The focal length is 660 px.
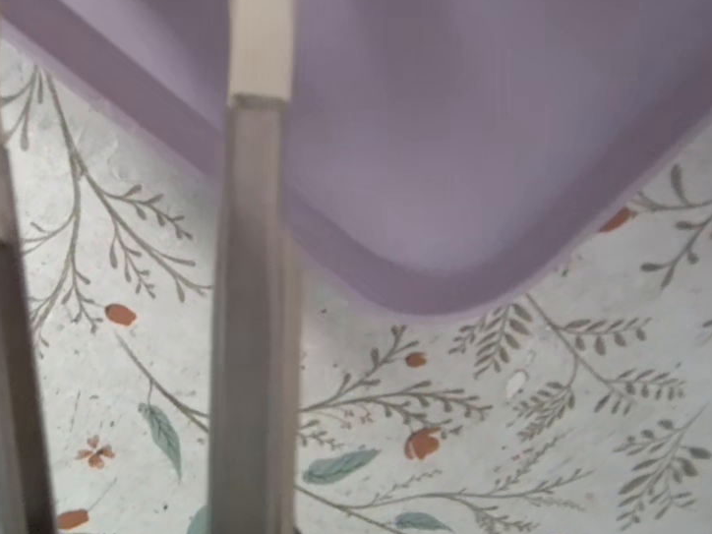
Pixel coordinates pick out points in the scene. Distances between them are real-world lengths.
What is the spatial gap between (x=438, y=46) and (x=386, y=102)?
0.015 metres

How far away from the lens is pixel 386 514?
0.242 meters

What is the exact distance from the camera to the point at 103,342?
164mm

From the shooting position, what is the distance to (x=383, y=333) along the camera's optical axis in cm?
19.9

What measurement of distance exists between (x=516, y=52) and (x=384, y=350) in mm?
82

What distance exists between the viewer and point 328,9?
142mm

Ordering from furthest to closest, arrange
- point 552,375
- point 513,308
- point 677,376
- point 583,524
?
point 583,524 → point 677,376 → point 552,375 → point 513,308

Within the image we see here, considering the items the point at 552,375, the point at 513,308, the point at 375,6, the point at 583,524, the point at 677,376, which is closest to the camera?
the point at 375,6

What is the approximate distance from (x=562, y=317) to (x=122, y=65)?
147 mm

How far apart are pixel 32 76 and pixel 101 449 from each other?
10.5 cm

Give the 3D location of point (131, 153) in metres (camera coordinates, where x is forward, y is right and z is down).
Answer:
(0.140, -0.049, -0.023)

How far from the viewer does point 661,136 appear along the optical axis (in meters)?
0.191

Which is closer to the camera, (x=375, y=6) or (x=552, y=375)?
(x=375, y=6)

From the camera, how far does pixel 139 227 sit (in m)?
0.151

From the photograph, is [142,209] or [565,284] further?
[565,284]

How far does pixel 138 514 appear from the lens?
20.0 centimetres

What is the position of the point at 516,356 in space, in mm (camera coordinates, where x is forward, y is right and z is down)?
(224, 42, 23)

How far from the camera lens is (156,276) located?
0.160m

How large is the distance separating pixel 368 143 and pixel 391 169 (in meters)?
0.010

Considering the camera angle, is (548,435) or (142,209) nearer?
(142,209)

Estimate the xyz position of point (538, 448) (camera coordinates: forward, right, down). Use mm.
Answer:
(250, 53, 53)

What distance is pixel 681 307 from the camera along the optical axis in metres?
0.238

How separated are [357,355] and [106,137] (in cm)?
9.5
